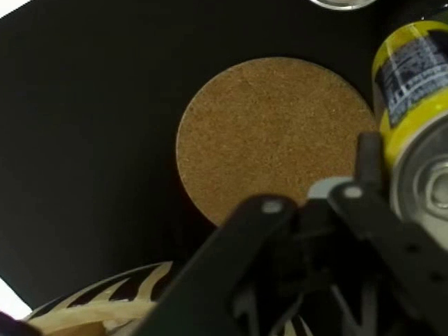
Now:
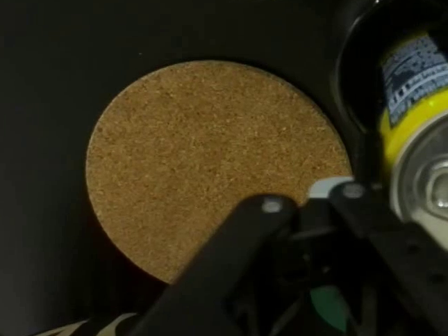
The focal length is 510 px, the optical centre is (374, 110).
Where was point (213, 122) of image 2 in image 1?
[280, 104]
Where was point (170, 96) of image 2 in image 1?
[248, 83]
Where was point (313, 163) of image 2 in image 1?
[354, 137]
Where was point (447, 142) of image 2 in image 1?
moved
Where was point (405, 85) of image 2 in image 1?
moved
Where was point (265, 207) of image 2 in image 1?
on the gripper
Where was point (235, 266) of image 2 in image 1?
on the gripper
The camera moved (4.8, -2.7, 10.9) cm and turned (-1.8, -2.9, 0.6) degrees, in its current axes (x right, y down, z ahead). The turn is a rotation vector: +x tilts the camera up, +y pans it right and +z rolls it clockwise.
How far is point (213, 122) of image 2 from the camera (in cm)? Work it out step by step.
Match in image 1: (280, 104)
Lens distortion: small
Without the rotation = (280, 104) rotated by (1.8, 2.9, -0.6) degrees = (306, 89)
Parallax in x = 306 − 213 = 93 px
Pixels from centre = 306 − 374 = -68 px
Depth = (focal length × move right − pixels from centre × move ahead) / parallax = (510 × 4.8 − (-68) × 10.9) / 93 = (2448 − (-741.2)) / 93 = 3189.2 / 93 = 34.3 cm
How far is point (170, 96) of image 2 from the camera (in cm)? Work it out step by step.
Match in image 1: (248, 83)
Lens distortion: small
Without the rotation = (248, 83) rotated by (1.8, 2.9, -0.6) degrees = (274, 68)
Parallax in x = 274 − 170 = 104 px
Pixels from centre = 274 − 374 = -100 px
Depth = (focal length × move right − pixels from centre × move ahead) / parallax = (510 × 4.8 − (-100) × 10.9) / 104 = (2448 − (-1090)) / 104 = 3538 / 104 = 34.0 cm
